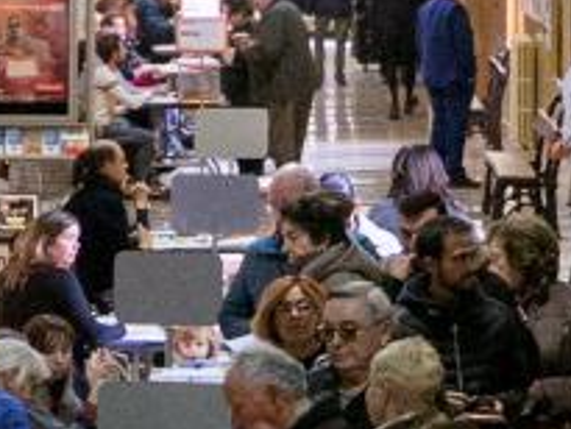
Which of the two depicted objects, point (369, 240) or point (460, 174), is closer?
point (369, 240)

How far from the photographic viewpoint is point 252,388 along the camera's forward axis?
10350 millimetres

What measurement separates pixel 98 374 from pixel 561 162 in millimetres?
11348

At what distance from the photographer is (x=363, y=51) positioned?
40699 millimetres

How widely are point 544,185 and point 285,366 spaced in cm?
1517

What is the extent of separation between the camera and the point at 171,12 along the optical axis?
36581mm

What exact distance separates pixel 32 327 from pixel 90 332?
1.55 meters

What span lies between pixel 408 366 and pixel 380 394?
12cm

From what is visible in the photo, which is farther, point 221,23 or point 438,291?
point 221,23

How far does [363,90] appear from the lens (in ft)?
130

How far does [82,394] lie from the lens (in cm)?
1539

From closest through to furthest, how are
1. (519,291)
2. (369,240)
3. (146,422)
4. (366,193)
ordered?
(146,422), (519,291), (369,240), (366,193)

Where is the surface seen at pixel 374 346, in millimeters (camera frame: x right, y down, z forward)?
(275, 407, 11709)

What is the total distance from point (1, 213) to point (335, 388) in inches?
336

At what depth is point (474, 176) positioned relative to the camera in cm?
3015

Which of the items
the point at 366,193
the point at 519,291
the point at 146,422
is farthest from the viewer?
the point at 366,193

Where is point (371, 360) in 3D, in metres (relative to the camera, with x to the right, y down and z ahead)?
(0.26, 0.43, 11.26)

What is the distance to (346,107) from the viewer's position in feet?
123

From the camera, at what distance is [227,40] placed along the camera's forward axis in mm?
33077

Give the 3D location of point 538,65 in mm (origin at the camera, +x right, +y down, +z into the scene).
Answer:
(1960, -1152, 29476)

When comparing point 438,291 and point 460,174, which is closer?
point 438,291

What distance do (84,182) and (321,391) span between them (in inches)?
241

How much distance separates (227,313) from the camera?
50.7 ft
